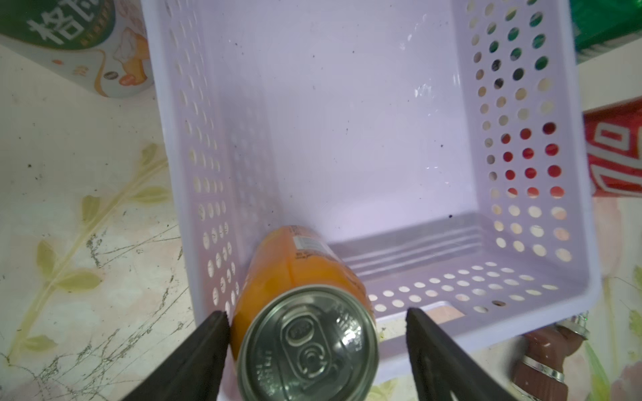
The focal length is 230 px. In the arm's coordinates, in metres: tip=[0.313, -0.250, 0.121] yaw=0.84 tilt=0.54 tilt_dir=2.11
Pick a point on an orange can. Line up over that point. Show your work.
Orange can: at (304, 333)
Going straight down, the gripper lands at: (317, 322)
Offset right in the picture ≈ -0.007 m
Offset up in the picture ≈ 0.000 m
Picture right, in the arm's axes = (cos(yaw), sin(yaw)) = (cos(0.84), sin(0.84)) = (0.667, 0.745)
Picture up, in the arm's axes = (-sin(yaw), cos(yaw)) = (-0.745, 0.667)
Move = offset right × picture right + offset up × picture up = -0.007 × (0.667, 0.745) + 0.000 × (-0.745, 0.667) = (-0.005, -0.005) m
Target = tip + move = (0.313, -0.250) + (-0.005, -0.005) = (0.308, -0.255) m
Distance to move = √((-0.005)² + (-0.005)²) = 0.007 m
Already lined up (within 0.02 m)? 0.007 < 0.02, so yes
